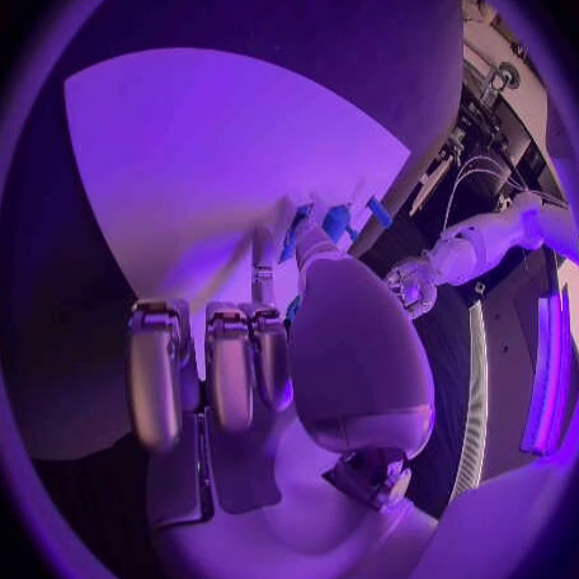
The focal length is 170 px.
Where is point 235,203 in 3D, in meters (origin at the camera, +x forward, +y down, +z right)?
(0.095, -0.041, -0.033)

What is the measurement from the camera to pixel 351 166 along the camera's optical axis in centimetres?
14.5

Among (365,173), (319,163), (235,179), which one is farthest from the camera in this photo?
(365,173)

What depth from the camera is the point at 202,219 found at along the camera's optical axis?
8.6 centimetres

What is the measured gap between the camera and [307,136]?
9.2cm

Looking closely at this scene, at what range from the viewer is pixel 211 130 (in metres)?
0.056

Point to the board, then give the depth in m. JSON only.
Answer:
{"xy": [182, 146], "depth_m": 0.053}

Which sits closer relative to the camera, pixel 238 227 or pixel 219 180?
pixel 219 180

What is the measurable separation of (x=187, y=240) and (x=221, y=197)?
28 millimetres

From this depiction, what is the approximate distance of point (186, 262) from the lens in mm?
96

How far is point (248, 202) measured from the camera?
10.2 cm

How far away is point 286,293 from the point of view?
0.924 feet

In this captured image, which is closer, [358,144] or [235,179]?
[235,179]

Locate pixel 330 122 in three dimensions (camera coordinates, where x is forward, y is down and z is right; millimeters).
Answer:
(93, -91, 28)

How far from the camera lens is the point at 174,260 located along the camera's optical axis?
0.292ft

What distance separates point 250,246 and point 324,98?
0.334 ft

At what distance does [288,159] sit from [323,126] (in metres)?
0.031

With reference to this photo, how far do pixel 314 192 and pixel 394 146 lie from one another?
0.478ft
